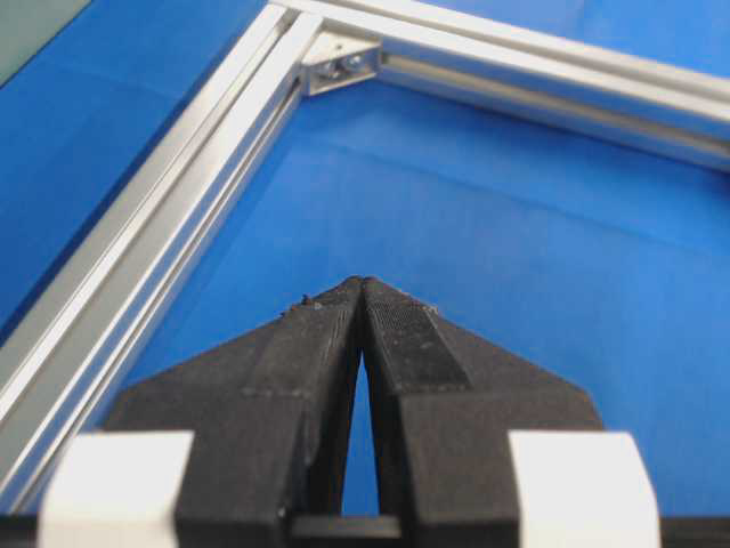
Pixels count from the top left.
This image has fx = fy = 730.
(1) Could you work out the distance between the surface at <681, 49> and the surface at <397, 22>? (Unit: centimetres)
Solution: 15.5 cm
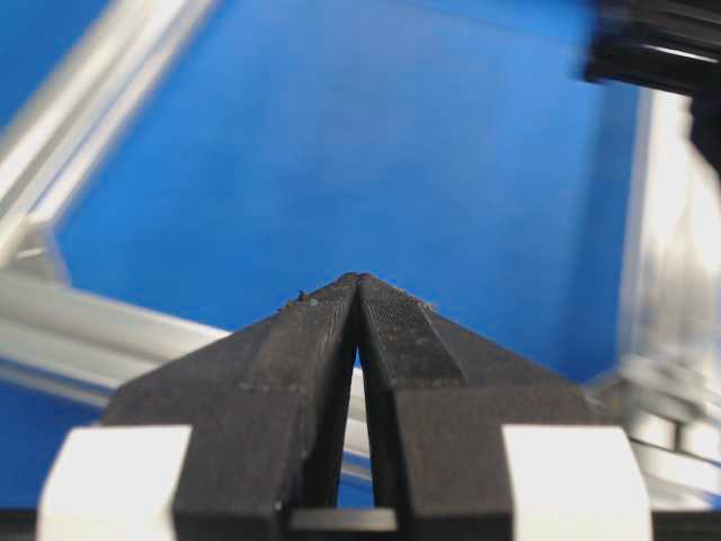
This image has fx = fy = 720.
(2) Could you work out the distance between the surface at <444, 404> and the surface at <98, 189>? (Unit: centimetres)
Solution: 27.1 cm
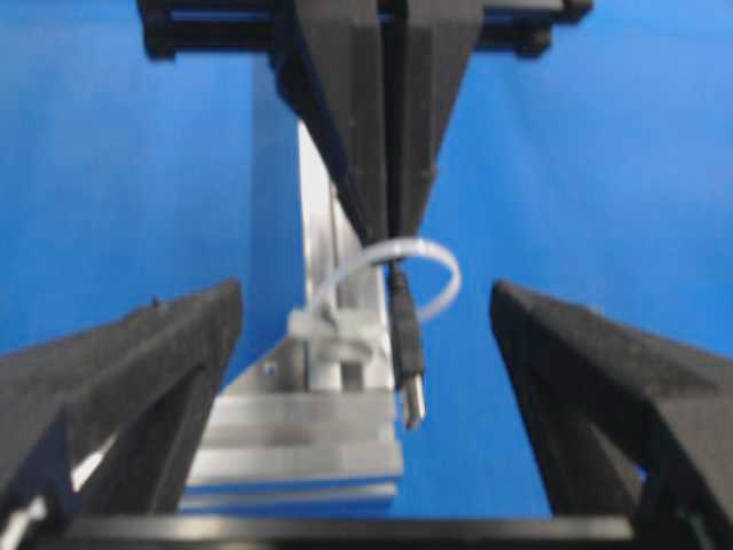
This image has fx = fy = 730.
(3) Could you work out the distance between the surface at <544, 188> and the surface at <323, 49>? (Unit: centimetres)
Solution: 17.7 cm
